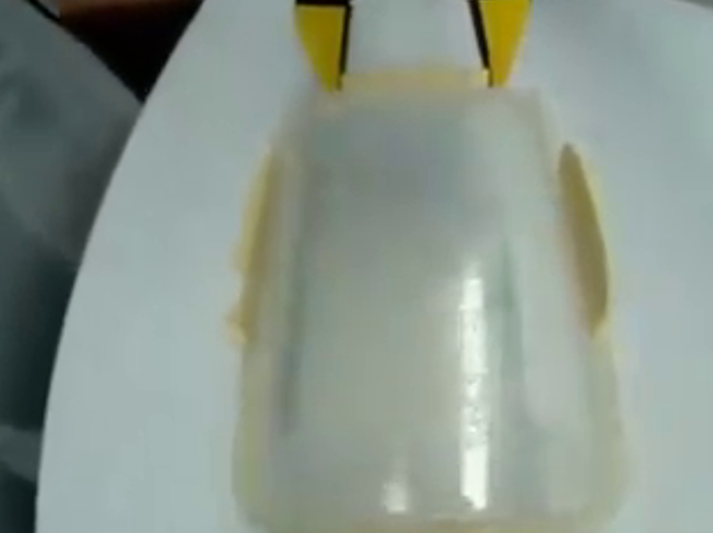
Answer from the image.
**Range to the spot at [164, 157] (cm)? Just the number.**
30.6

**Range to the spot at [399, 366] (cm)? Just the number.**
18.2

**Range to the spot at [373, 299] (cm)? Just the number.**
20.1

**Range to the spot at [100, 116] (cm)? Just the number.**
31.8

